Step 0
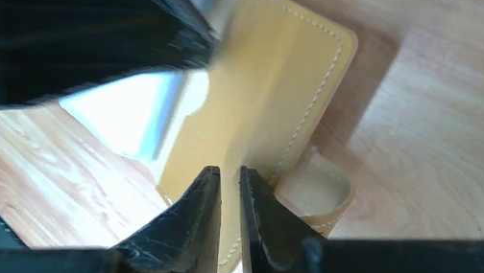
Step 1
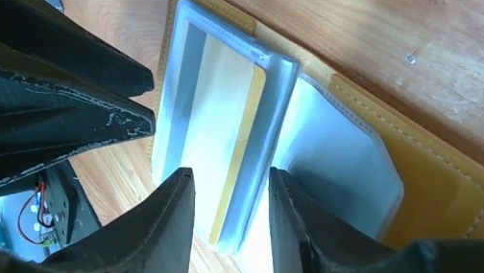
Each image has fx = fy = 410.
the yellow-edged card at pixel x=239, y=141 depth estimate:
0.16 m
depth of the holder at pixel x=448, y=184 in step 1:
0.11 m
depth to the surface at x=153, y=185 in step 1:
0.25 m
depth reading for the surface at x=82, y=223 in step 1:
0.38 m
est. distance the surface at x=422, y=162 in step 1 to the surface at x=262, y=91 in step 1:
0.06 m
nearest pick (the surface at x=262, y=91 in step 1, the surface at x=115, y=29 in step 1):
the surface at x=262, y=91 in step 1
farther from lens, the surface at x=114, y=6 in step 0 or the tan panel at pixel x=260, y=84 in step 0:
the tan panel at pixel x=260, y=84 in step 0
